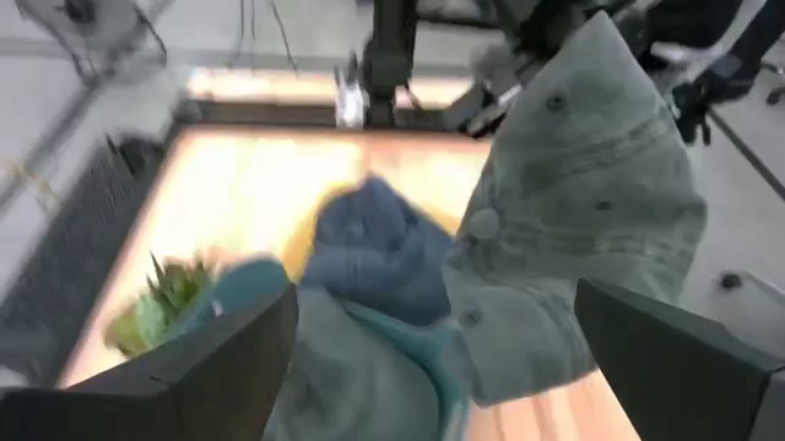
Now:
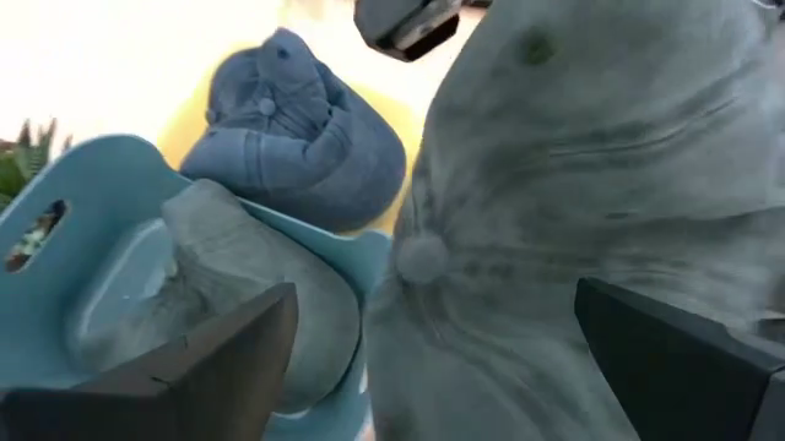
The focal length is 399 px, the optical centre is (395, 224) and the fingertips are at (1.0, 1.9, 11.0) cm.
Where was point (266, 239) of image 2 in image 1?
[361, 331]
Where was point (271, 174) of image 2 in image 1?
[364, 279]
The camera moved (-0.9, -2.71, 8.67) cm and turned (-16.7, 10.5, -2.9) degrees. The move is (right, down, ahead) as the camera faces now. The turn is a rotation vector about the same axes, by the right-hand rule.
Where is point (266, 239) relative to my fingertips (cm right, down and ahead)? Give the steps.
Match in image 1: (361, 331)
Lens distortion: small
Without the rotation = (361, 331) rotated by (16.7, -10.5, 2.9) degrees = (285, 210)
Shift in y = 210 - 239 = -29 px
Pixels from centre = 210 - 224 = -14 px
Depth = (focal length * move down - pixels from centre * move ahead) / shift = (399 * (-2.71) - (-14) * 8.67) / (-29) = (-1081.29 - (-121.38)) / (-29) = -959.91 / (-29) = 33.1 cm
Right of the camera = (x - centre x) * depth / focal length = (266 - 395) * 33.1 / 399 = -10.7 cm
Down from the camera = (y - centre y) * depth / focal length = (239 - 224) * 33.1 / 399 = 1.2 cm
From the fingertips = (right, down, depth) - fingertips = (-10.7, 1.2, 33.1) - (1.0, 1.9, 11.0) = (-11.7, -0.7, 22.1) cm
Between the fingers? no
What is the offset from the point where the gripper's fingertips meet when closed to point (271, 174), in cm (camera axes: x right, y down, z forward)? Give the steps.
Match in image 1: (364, 279)
Lens distortion: small
Without the rotation = (364, 279) rotated by (16.7, -10.5, 2.9) degrees = (288, 158)
Shift in x = 288 - 271 = 17 px
Pixels from centre = 288 - 395 = -107 px
Depth = (focal length * move right - pixels from centre * move ahead) / shift = (399 * (-0.9) - (-107) * 8.67) / 17 = (-359.1 - (-927.69)) / 17 = 568.59 / 17 = 33.4 cm
Right of the camera = (x - centre x) * depth / focal length = (271 - 395) * 33.4 / 399 = -10.4 cm
Down from the camera = (y - centre y) * depth / focal length = (174 - 224) * 33.4 / 399 = -4.2 cm
From the fingertips = (right, down, depth) - fingertips = (-10.4, -4.2, 33.4) - (1.0, 1.9, 11.0) = (-11.4, -6.1, 22.4) cm
Between the fingers? no
